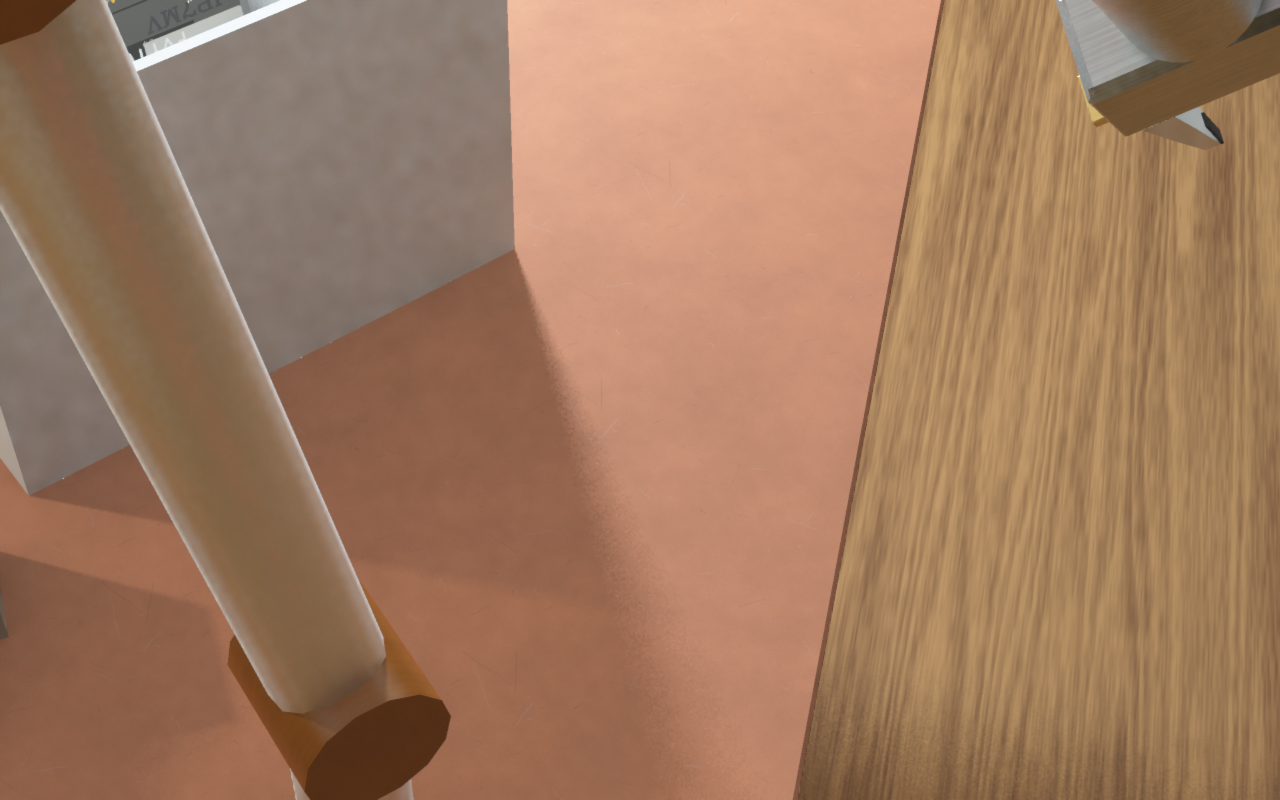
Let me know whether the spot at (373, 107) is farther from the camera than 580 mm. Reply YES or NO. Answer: YES
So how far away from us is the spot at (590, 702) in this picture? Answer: about 921 mm
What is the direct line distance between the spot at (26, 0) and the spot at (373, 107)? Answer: about 570 mm
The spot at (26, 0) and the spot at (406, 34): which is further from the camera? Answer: the spot at (406, 34)
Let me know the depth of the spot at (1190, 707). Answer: about 1790 mm
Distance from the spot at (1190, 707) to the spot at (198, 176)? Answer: about 1169 mm
